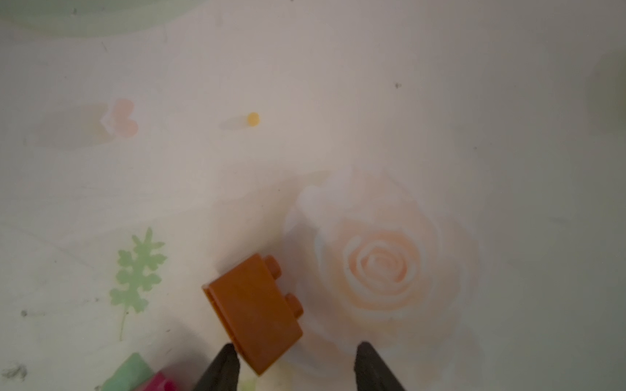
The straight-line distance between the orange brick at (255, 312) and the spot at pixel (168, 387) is 5.6 centimetres.
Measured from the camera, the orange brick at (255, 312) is 9.5 centimetres away.
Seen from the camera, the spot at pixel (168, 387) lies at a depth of 10.1 centimetres.
